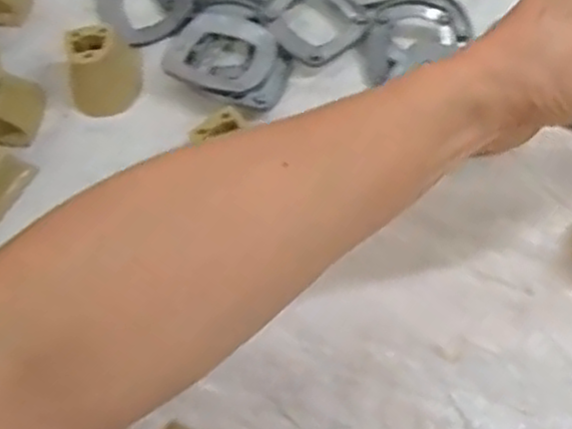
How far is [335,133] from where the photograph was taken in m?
0.272

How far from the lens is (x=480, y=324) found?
0.394m

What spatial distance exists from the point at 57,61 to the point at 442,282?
27.3 centimetres

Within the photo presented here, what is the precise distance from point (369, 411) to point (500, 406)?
64 mm

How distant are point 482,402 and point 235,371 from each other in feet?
0.404

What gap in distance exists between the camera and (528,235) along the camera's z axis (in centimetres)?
41.4

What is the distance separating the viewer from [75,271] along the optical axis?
9.57 inches

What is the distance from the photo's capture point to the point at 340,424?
1.257 ft

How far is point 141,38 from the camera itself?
0.485 metres

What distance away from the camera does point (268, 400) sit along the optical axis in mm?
393

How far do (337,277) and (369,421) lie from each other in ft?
0.236

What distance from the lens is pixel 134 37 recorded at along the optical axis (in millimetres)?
484

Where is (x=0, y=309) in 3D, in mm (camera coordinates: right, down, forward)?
(-81, 27, 237)

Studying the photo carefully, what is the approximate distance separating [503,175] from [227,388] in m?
0.190

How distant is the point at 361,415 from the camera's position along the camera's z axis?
382mm

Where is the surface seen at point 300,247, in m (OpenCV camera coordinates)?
(0.006, 0.012, 0.275)

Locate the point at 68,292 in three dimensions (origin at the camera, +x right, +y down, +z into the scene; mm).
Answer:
(-64, 23, 242)
